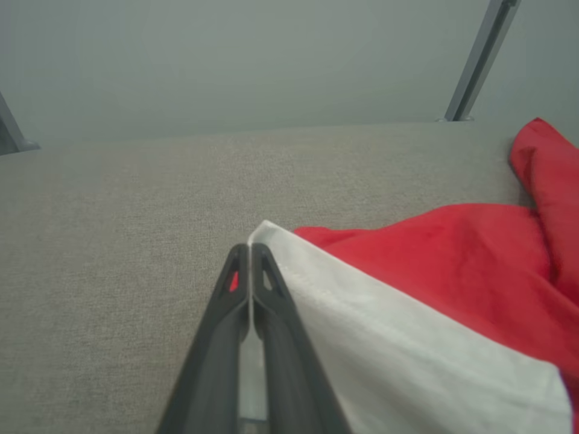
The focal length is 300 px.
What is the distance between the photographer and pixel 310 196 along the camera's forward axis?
25.8cm

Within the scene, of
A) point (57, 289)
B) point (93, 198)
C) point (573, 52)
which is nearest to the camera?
point (57, 289)

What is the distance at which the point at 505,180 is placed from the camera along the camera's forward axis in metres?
0.295

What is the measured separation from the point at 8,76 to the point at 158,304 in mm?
631

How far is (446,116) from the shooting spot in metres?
0.749

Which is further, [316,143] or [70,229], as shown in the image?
[316,143]

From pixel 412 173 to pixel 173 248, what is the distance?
22.7 cm

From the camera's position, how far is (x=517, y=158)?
30.6 cm

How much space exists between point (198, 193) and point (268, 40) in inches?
16.90

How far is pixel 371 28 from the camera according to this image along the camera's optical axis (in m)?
0.575

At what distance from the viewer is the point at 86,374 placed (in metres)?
0.141

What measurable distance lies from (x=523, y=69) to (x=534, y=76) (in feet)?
0.137

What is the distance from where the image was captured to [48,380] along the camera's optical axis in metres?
0.138

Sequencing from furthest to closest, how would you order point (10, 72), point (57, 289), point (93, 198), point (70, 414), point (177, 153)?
point (10, 72)
point (177, 153)
point (93, 198)
point (57, 289)
point (70, 414)

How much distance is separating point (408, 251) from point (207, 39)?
0.530 m

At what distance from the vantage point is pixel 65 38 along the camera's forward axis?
1.538ft

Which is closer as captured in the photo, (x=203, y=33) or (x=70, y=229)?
(x=70, y=229)

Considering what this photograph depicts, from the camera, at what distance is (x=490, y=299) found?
0.171 meters

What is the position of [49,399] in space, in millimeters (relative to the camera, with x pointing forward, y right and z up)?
(132, -117, -90)

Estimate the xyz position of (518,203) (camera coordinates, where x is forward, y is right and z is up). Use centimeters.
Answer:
(26.6, 18.9, 1.1)

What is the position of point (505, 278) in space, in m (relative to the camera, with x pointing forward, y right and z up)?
(0.174, 0.117, -0.034)

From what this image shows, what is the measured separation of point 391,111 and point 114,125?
0.614 meters

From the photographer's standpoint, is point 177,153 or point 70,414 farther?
point 177,153
